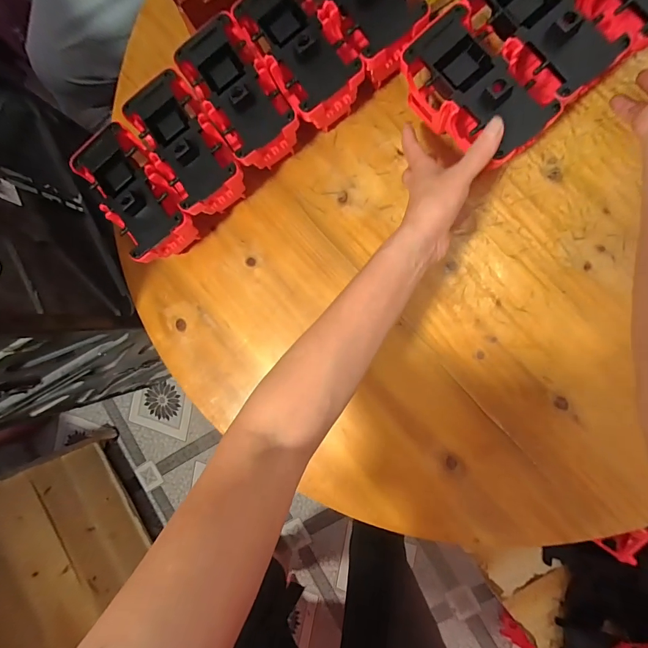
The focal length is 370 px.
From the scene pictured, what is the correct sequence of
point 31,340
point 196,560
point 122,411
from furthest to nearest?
1. point 122,411
2. point 31,340
3. point 196,560

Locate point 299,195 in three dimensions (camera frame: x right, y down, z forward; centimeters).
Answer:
(-3.2, -16.7, 48.0)

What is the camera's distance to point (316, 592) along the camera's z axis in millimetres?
1188

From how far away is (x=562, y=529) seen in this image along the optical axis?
1.426 ft

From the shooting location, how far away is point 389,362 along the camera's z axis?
459 millimetres

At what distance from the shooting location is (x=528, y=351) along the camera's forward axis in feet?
1.44

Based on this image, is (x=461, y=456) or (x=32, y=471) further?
(x=32, y=471)

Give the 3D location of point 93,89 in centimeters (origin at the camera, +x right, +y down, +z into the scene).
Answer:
(-43.9, -44.7, 70.6)

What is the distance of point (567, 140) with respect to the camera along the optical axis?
0.43 metres

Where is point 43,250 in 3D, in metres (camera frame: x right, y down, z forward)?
(-0.345, -0.091, 0.455)

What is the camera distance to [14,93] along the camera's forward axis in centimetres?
56.8

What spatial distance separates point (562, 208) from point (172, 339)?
51.9 cm

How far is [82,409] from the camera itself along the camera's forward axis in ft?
4.25

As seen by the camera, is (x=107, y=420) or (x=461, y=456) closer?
(x=461, y=456)

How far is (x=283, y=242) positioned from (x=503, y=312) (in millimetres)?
287

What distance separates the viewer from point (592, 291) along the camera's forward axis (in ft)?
1.40

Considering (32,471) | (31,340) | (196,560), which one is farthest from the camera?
(32,471)

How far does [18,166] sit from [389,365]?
1.819ft

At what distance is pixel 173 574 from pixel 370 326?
0.677 feet

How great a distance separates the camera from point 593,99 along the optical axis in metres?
0.43

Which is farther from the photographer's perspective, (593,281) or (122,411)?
(122,411)

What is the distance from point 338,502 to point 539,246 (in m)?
0.40

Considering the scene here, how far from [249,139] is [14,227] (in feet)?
0.96
